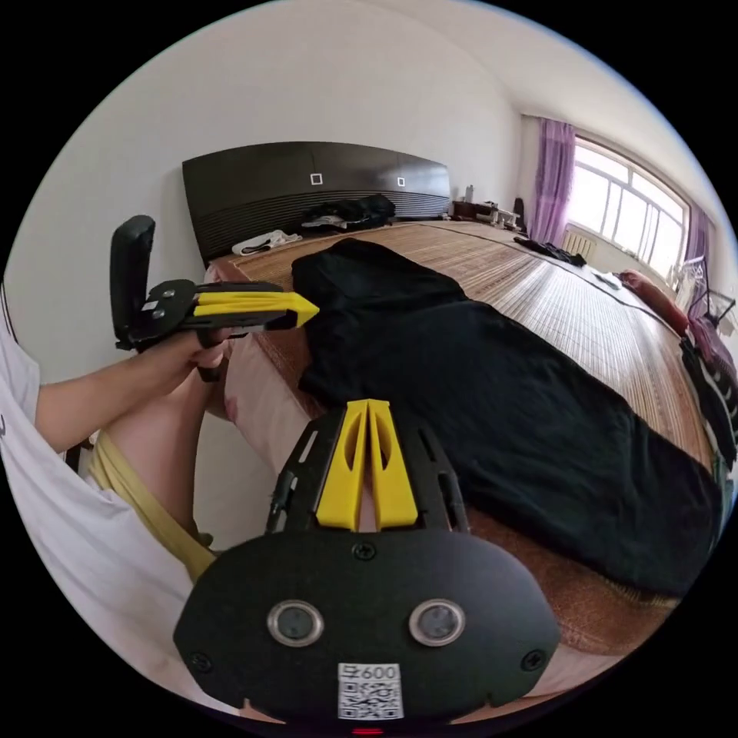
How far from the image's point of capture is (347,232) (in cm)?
113.9

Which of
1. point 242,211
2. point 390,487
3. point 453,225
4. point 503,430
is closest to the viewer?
point 390,487

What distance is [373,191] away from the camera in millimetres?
1550

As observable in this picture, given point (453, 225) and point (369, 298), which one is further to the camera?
point (453, 225)

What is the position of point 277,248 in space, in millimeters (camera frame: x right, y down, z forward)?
(-468, -666, 928)

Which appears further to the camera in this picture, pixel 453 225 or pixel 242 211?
pixel 453 225

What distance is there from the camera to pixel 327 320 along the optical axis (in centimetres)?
37.5

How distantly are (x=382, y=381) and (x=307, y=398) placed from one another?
100 millimetres

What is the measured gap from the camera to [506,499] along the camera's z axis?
0.168 meters

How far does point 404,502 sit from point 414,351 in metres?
0.279

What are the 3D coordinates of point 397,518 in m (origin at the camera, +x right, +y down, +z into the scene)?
(0.009, 0.042, 0.057)

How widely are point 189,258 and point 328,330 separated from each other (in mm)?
1604

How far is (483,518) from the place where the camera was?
168 millimetres

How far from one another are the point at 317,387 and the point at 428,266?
61.2cm

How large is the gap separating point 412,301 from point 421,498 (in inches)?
16.52

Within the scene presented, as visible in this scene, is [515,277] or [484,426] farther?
[515,277]

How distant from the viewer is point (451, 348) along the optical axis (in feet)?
1.075

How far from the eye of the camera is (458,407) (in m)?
0.251

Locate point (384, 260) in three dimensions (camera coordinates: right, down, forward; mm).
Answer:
(42, -319, 532)

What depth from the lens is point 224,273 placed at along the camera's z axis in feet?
2.262

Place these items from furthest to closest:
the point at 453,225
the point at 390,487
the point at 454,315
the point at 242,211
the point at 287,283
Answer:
1. the point at 453,225
2. the point at 242,211
3. the point at 287,283
4. the point at 454,315
5. the point at 390,487

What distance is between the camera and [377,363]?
0.304 m

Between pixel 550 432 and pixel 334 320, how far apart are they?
1.234 ft
